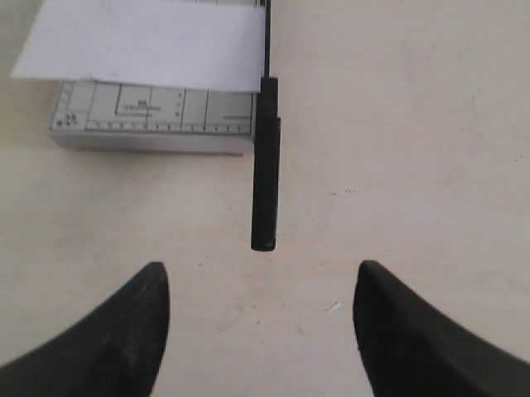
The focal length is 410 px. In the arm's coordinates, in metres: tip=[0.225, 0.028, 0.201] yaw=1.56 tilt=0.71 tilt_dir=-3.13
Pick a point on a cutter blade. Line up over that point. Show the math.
Cutter blade: at (265, 178)
Going straight down, the gripper lands at: (261, 314)
Offset right in the picture ≈ 0.001 m
Offset up in the picture ≈ 0.091 m
Picture right, in the arm's axes = (cos(yaw), sin(yaw)) = (cos(1.56), sin(1.56)) = (0.011, 1.000)
Picture up, in the arm's axes = (-sin(yaw), cos(yaw)) = (-1.000, 0.011)
Move = offset right × picture right + offset up × picture up = 0.001 × (0.011, 1.000) + 0.091 × (-1.000, 0.011) = (-0.091, 0.002) m
Goal = tip + move = (0.225, 0.028) + (-0.091, 0.002) = (0.134, 0.030) m
Length of the move = √((-0.091)² + 0.002²) = 0.091 m
Lined up before moving (within 0.02 m)? 0.091 ≥ 0.02, so no
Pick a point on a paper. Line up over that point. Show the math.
Paper: at (141, 45)
Going straight down, the gripper lands at: (261, 314)
Offset right in the picture ≈ -0.118 m
Offset up in the picture ≈ 0.242 m
Picture right, in the arm's axes = (cos(yaw), sin(yaw)) = (cos(1.56), sin(1.56)) = (0.011, 1.000)
Picture up, in the arm's axes = (-sin(yaw), cos(yaw)) = (-1.000, 0.011)
Move = offset right × picture right + offset up × picture up = -0.118 × (0.011, 1.000) + 0.242 × (-1.000, 0.011) = (-0.243, -0.115) m
Goal = tip + move = (0.225, 0.028) + (-0.243, -0.115) = (-0.018, -0.087) m
Length of the move = √((-0.243)² + (-0.115)²) = 0.269 m
Lined up before moving (within 0.02 m)? 0.269 ≥ 0.02, so no
